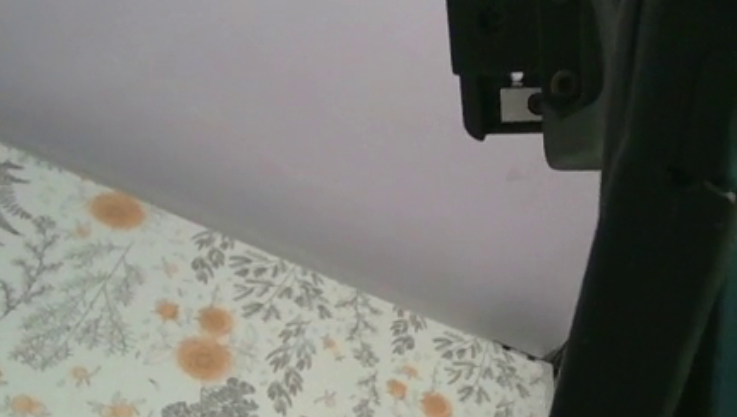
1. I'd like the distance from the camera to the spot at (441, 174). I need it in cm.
71.9 cm.
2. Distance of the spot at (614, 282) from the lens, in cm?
The spot at (614, 282) sits about 6.8 cm away.
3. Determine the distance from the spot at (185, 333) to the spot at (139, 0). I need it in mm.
Estimated: 290 mm.
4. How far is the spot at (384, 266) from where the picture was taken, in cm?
77.6 cm.
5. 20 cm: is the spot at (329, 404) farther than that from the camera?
yes
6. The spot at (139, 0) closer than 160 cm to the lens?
yes
